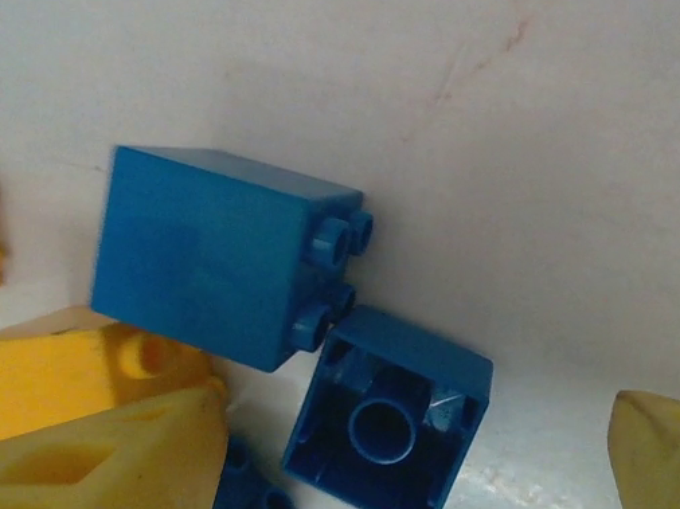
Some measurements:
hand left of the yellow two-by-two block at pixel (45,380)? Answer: No
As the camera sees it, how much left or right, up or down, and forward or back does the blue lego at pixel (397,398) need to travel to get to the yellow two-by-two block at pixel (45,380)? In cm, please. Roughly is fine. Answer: 7 centimeters to the left, then 0 centimeters up, then 0 centimeters forward
